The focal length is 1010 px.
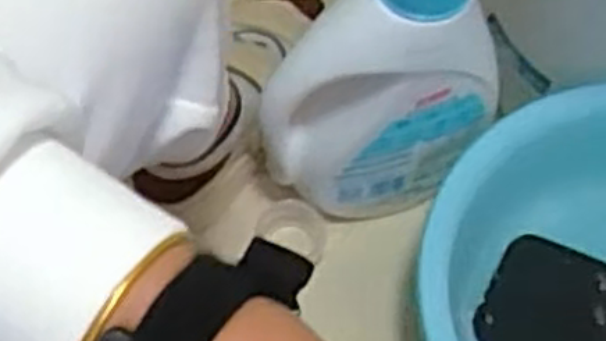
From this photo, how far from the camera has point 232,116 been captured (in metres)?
0.707

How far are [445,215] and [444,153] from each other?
50mm

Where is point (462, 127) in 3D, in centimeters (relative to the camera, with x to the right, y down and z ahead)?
(11.2, -3.0, 72.0)

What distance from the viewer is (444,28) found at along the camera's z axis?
24.12 inches

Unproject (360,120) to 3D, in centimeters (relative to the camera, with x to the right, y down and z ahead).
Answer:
(3.8, -3.3, 67.8)

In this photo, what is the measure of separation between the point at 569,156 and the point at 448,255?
0.369 feet

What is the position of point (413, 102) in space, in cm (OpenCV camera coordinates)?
(7.2, -4.4, 66.4)

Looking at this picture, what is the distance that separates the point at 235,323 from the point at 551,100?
1.604 feet

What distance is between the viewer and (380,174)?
730 millimetres

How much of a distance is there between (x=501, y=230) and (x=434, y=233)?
0.166ft

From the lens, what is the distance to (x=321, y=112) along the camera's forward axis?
67.9 centimetres

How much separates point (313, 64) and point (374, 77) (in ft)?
0.133

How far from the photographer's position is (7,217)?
287 mm

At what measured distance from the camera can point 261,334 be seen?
0.280 metres

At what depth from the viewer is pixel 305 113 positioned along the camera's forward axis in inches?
26.97

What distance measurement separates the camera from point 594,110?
2.381 feet

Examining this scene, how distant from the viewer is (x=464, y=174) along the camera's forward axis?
2.347ft

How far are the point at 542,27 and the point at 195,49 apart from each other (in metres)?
0.539
